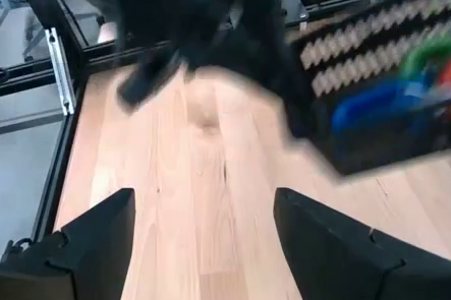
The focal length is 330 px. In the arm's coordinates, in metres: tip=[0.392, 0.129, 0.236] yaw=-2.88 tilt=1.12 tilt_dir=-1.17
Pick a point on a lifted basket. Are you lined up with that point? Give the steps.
Lifted basket: pixel (404, 86)
Where the gripper would land if lowered vertically: below the picture
Gap right in the picture ~ 0.113 m
Gap up in the picture ~ 0.099 m
Picture right, in the arm's axes = (cos(yaw), sin(yaw)) = (cos(-2.88), sin(-2.88)) = (-0.966, -0.259)
Picture up, in the arm's axes = (-sin(yaw), cos(yaw)) = (0.259, -0.966)
Move = gap right * picture right + gap up * picture up = 0.113 * (-0.966, -0.259) + 0.099 * (0.259, -0.966) = (-0.084, -0.125) m
New position = tip + move = (0.392, 0.129) + (-0.084, -0.125) = (0.308, 0.004) m
Length of the move = sqrt((-0.084)**2 + (-0.125)**2) = 0.151 m
Lined up (within 0.02 m)? 0.151 >= 0.02, so no
